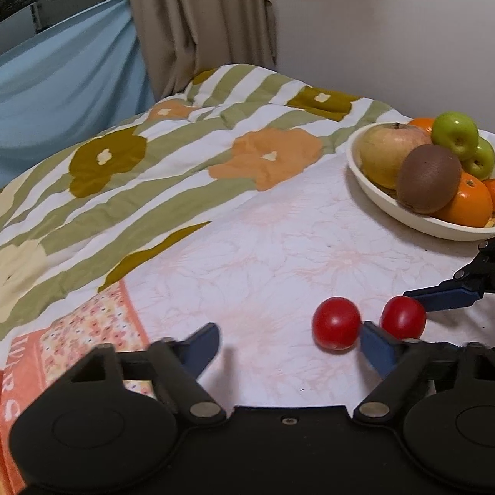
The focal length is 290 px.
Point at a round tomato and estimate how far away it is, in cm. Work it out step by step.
Location: (336, 324)
Edges: (328, 349), (343, 297)
Apparent size = √((343 − 328)² + (349 − 297)²) = 54 px
True size ≈ 3.3 cm
Distance = focal length × true size ÷ apparent size = 290 × 3.3 ÷ 54 = 17.7 cm
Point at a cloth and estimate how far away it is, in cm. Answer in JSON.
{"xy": [188, 36], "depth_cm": 77.5}
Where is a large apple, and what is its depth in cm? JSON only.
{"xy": [455, 131], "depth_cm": 21.2}
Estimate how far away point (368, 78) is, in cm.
92.6
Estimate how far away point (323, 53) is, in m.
0.978
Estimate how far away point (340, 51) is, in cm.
91.4
